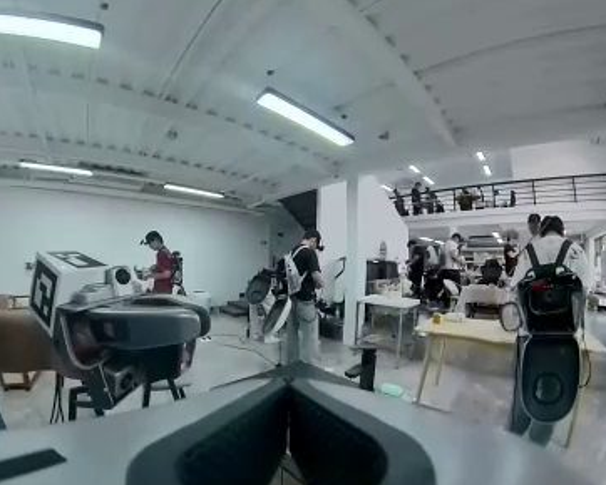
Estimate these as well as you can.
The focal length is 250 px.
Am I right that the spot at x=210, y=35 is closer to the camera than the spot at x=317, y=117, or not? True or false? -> True.
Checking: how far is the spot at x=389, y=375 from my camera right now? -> Roughly 2.46 m.
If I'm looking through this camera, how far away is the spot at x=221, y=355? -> Around 2.92 m.
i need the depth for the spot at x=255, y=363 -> Somewhere near 2.72 m.
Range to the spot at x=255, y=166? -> 4.19 m, roughly.
